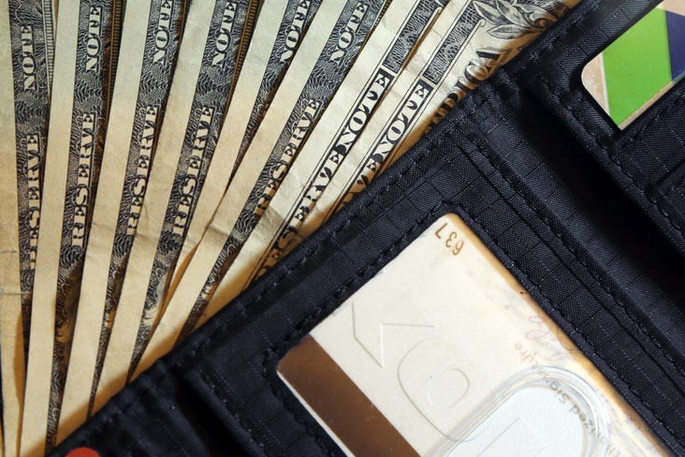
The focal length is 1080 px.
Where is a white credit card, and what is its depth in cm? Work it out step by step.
Pixel: (457, 366)
Edge pixels: (312, 332), (659, 440)
Size in the image = √((659 − 312)² + (440 − 332)²) = 363 px
True size ≈ 8.2 cm
Distance = focal length × true size / size in the image = 1080 × 8.2 / 363 = 24.4 cm
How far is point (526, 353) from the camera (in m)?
0.244
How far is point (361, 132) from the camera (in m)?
0.265
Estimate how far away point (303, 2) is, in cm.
27.1
